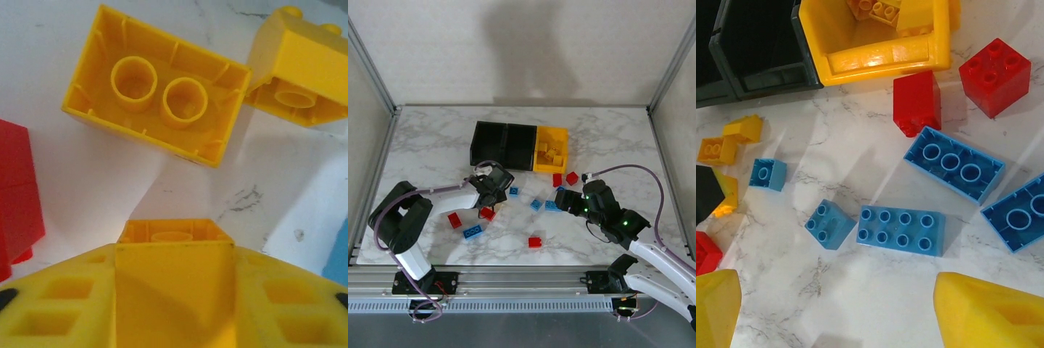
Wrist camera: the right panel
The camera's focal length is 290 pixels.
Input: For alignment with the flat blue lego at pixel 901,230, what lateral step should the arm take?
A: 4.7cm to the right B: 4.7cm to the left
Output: A
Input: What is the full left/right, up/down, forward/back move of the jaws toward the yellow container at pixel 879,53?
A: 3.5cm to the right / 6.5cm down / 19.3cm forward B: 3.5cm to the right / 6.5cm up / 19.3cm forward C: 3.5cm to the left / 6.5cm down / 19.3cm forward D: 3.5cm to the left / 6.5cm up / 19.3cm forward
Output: B
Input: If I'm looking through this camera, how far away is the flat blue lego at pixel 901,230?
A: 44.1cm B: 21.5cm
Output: B
